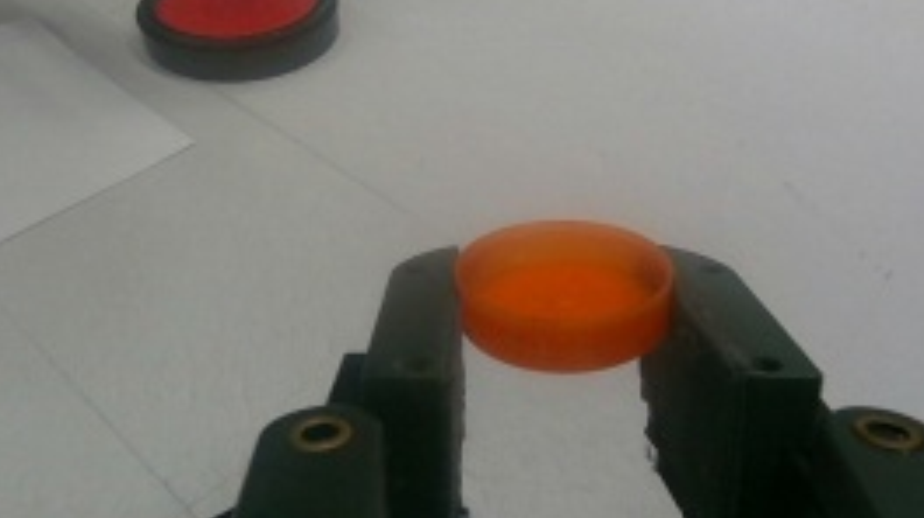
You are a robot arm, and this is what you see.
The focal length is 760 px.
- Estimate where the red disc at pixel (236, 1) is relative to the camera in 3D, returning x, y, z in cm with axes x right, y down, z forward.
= (-8.8, -9.5, 26.7)
